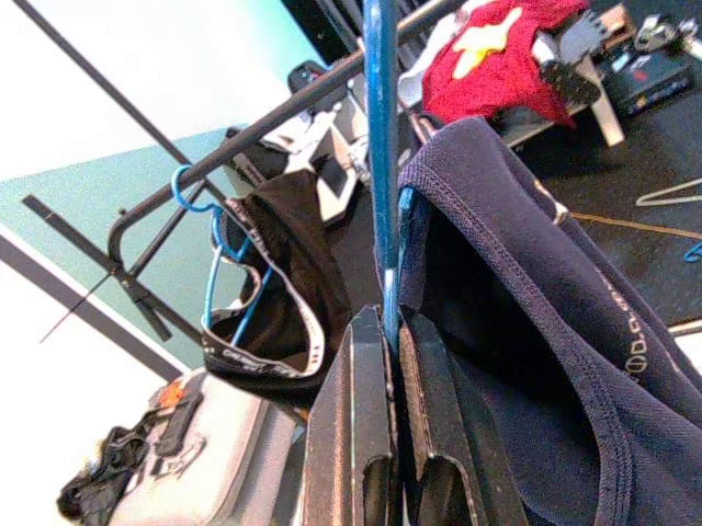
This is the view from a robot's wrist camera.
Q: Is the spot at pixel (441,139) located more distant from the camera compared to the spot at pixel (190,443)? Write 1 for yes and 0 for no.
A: 0
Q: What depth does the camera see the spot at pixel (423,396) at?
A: 74 mm
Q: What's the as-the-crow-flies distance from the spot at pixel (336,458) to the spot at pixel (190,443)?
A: 1311 mm
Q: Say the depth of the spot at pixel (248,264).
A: 600 mm
